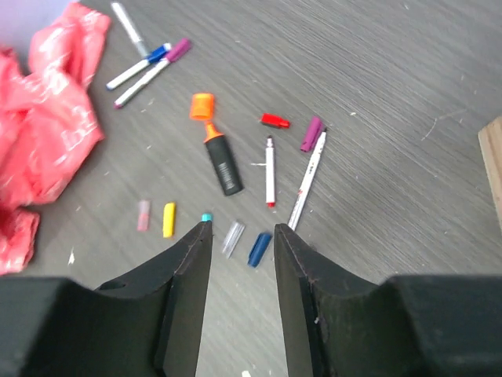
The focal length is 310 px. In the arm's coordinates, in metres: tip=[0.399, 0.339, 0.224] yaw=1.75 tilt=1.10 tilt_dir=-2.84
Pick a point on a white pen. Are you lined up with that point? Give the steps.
White pen: pixel (269, 151)
Going straight down, the gripper lands at: (288, 245)
Offset right in the picture ≈ -0.018 m
Offset up in the picture ≈ 0.112 m
Picture right, in the arm's axes = (cos(yaw), sin(yaw)) = (cos(1.75), sin(1.75)) = (-0.178, 0.984)
Picture up, in the arm's axes = (-sin(yaw), cos(yaw)) = (-0.984, -0.178)
Move = offset right × picture right + offset up × picture up = -0.018 × (-0.178, 0.984) + 0.112 × (-0.984, -0.178) = (-0.107, -0.038) m
Target = tip + move = (0.399, 0.339) + (-0.107, -0.038) = (0.292, 0.301) m
Distance to move = √((-0.107)² + (-0.038)²) = 0.114 m
Lined up (within 0.02 m)? 0.114 ≥ 0.02, so no
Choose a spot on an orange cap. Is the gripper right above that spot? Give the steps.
Orange cap: pixel (202, 101)
Going straight down, the gripper lands at: (288, 245)
Offset right in the picture ≈ -0.102 m
Offset up in the picture ≈ 0.183 m
Picture right, in the arm's axes = (cos(yaw), sin(yaw)) = (cos(1.75), sin(1.75)) = (-0.178, 0.984)
Picture up, in the arm's axes = (-sin(yaw), cos(yaw)) = (-0.984, -0.178)
Move = offset right × picture right + offset up × picture up = -0.102 × (-0.178, 0.984) + 0.183 × (-0.984, -0.178) = (-0.162, -0.133) m
Target = tip + move = (0.399, 0.339) + (-0.162, -0.133) = (0.237, 0.206) m
Distance to move = √((-0.162)² + (-0.133)²) = 0.210 m
Lined up (within 0.02 m)? 0.210 ≥ 0.02, so no
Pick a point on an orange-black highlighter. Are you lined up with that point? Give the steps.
Orange-black highlighter: pixel (216, 144)
Going straight down, the gripper lands at: (288, 245)
Offset right in the picture ≈ -0.082 m
Offset up in the picture ≈ 0.123 m
Picture right, in the arm's axes = (cos(yaw), sin(yaw)) = (cos(1.75), sin(1.75)) = (-0.178, 0.984)
Picture up, in the arm's axes = (-sin(yaw), cos(yaw)) = (-0.984, -0.178)
Move = offset right × picture right + offset up × picture up = -0.082 × (-0.178, 0.984) + 0.123 × (-0.984, -0.178) = (-0.106, -0.103) m
Target = tip + move = (0.399, 0.339) + (-0.106, -0.103) = (0.293, 0.236) m
Distance to move = √((-0.106)² + (-0.103)²) = 0.148 m
Lined up (within 0.02 m)? 0.148 ≥ 0.02, so no
